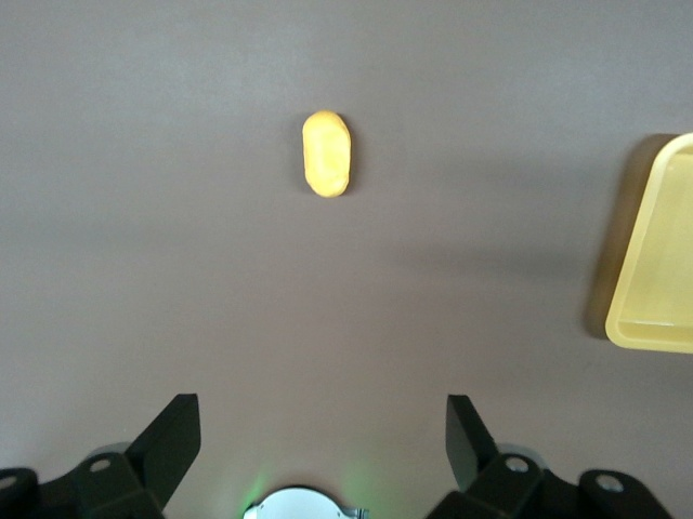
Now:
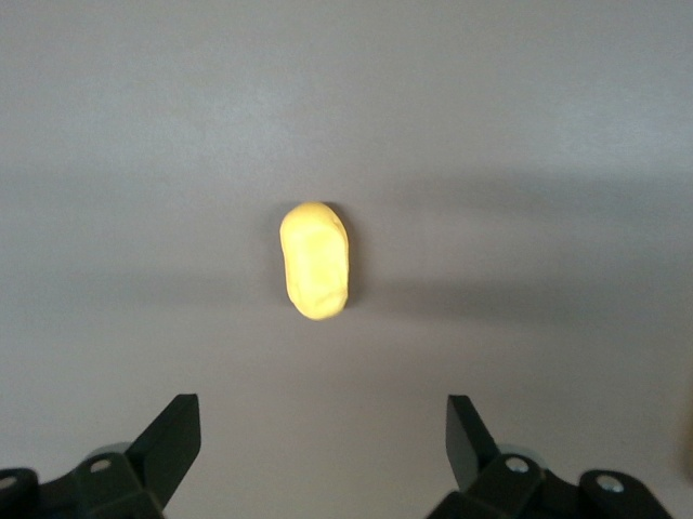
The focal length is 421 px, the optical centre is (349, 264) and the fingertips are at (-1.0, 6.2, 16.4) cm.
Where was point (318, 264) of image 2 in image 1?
[330, 153]
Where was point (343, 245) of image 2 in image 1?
[348, 143]
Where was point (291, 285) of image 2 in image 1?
[308, 169]
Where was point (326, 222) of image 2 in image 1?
[336, 124]
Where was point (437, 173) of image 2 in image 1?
[418, 94]
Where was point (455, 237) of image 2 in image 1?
[428, 142]
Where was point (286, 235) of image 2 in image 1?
[307, 132]
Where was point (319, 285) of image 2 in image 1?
[329, 169]
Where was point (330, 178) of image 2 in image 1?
[339, 95]
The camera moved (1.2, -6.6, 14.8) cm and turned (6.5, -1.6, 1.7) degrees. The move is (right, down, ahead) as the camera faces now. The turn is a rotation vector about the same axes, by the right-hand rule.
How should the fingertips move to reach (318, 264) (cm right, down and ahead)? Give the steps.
Same point in image 1: (330, 153)
Lens distortion: small
Without the rotation = (330, 153) rotated by (-6.5, 1.6, -1.7) degrees = (340, 203)
Disparity in y = 203 − 264 = -61 px
Pixels from centre = 203 − 264 = -61 px
Depth = (focal length × move down − pixels from centre × move ahead) / disparity = (421 × (-6.6) − (-61) × 14.8) / (-61) = (-2778.6 − (-902.8)) / (-61) = -1875.8 / (-61) = 30.8 cm
Right of the camera = (x − centre x) × depth / focal length = (318 − 349) × 30.8 / 421 = -2.3 cm
Down from the camera = (y − centre y) × depth / focal length = (264 − 264) × 30.8 / 421 = 0.0 cm
From the fingertips = (right, down, depth) − fingertips = (-2.3, 0.0, 30.8) − (-1.0, 6.2, 16.4) = (-1.3, -6.2, 14.4) cm
Between the fingers? no
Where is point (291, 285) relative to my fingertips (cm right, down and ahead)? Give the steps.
Same point in image 1: (308, 169)
Lens distortion: small
Without the rotation = (308, 169) rotated by (-6.5, 1.6, -1.7) degrees = (318, 219)
Disparity in y = 219 − 285 = -66 px
Pixels from centre = 219 − 264 = -45 px
Depth = (focal length × move down − pixels from centre × move ahead) / disparity = (421 × (-6.6) − (-45) × 14.8) / (-66) = (-2778.6 − (-666)) / (-66) = -2112.6 / (-66) = 32.0 cm
Right of the camera = (x − centre x) × depth / focal length = (291 − 349) × 32.0 / 421 = -4.4 cm
Down from the camera = (y − centre y) × depth / focal length = (285 − 264) × 32.0 / 421 = 1.6 cm
From the fingertips = (right, down, depth) − fingertips = (-4.4, 1.6, 32.0) − (-1.0, 6.2, 16.4) = (-3.4, -4.6, 15.6) cm
Between the fingers? no
